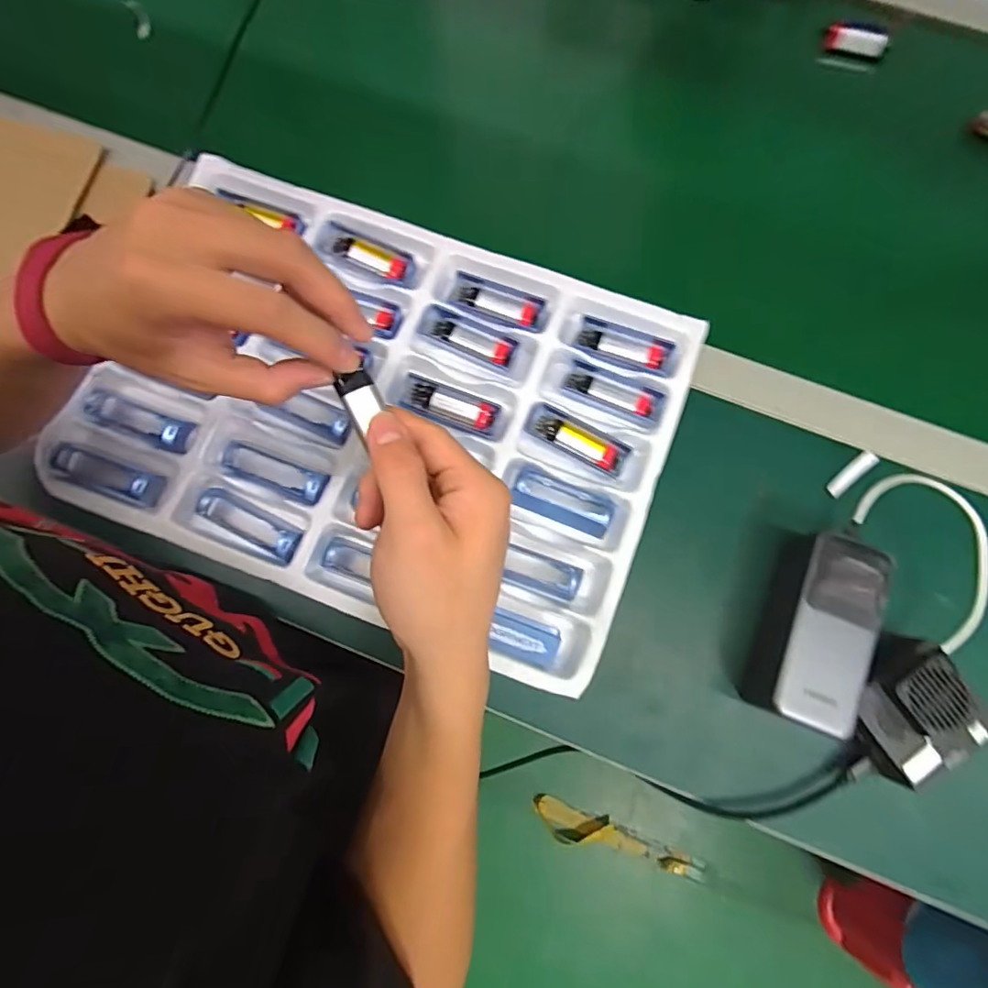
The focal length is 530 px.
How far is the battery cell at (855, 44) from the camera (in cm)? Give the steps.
Opposite edges: (822, 35), (888, 47)
Real size ≈ 6.5 cm
Size in pixels = √((888 - 822)² + (47 - 35)²) = 67 px
Depth = focal length · real size / size in pixels = 530 · 6.5 / 67 = 51.4 cm
